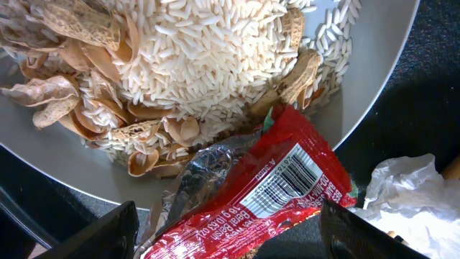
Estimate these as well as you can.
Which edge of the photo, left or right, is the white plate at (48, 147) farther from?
right

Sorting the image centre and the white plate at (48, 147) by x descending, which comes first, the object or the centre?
the centre

